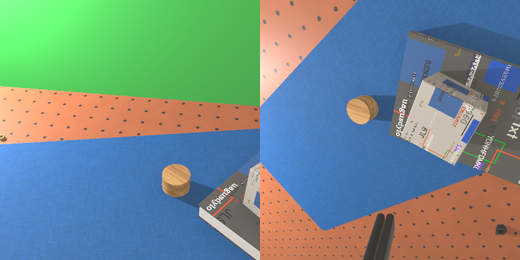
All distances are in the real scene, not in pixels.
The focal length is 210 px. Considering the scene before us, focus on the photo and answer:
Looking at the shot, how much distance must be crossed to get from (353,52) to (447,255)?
41.7cm

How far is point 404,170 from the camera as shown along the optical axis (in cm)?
37.9

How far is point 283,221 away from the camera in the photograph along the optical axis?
2.028ft

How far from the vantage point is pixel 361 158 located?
1.351ft

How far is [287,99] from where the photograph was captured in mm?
434

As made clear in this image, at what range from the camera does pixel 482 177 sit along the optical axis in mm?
316

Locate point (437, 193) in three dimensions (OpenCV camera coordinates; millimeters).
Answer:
(86, 115, 366)

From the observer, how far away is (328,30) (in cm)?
34.6

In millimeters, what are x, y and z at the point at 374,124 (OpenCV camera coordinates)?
(-22, -7, 370)

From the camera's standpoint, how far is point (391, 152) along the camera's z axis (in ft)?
1.236

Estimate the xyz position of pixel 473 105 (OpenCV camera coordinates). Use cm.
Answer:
(8.2, -2.3, 20.1)

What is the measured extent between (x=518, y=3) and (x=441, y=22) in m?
0.087

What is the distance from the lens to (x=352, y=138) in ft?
1.320

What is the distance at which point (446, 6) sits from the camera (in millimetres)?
261
